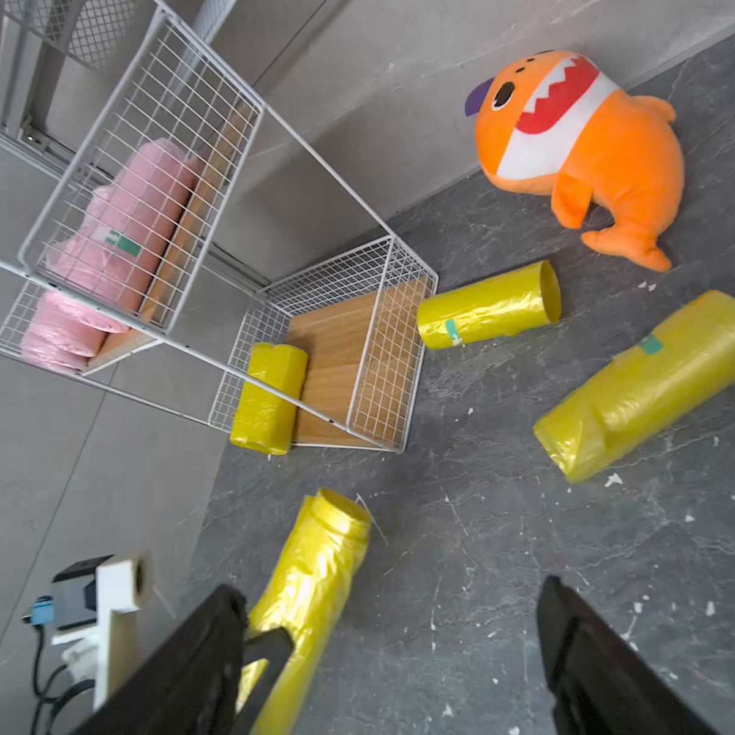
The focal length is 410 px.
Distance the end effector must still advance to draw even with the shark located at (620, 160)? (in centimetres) About 28.6cm
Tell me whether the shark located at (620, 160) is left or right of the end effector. Right
